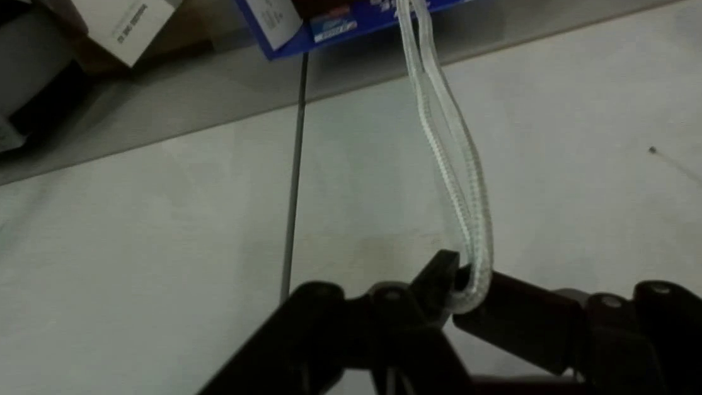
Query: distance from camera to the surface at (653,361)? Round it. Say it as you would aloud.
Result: Three inches.
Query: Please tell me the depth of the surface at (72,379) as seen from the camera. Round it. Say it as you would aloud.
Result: Twelve inches.
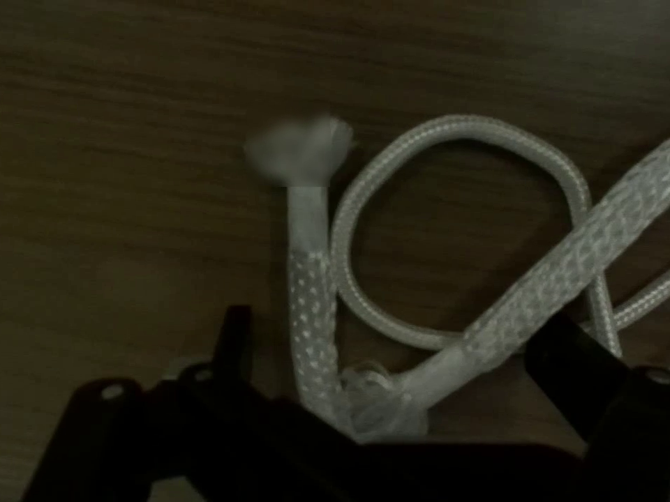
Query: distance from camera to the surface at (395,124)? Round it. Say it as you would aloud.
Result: Six inches.
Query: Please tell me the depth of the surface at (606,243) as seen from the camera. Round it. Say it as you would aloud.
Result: Six inches.
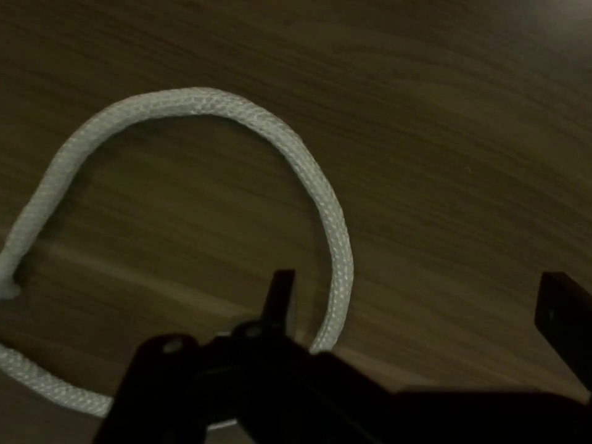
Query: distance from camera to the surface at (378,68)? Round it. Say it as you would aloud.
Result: Ten inches.
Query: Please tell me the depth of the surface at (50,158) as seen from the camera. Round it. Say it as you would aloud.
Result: Eleven inches.
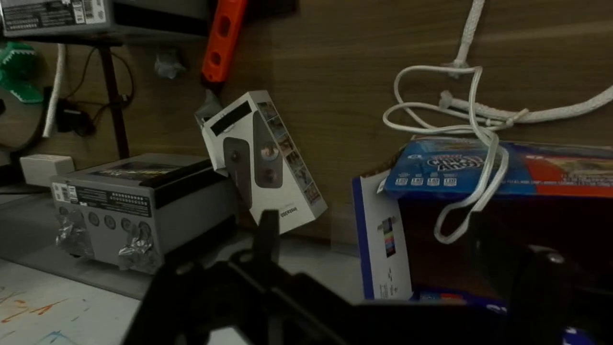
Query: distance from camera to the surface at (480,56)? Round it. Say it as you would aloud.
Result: Eighteen inches.
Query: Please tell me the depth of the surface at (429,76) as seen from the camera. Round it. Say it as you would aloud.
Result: Twenty inches.
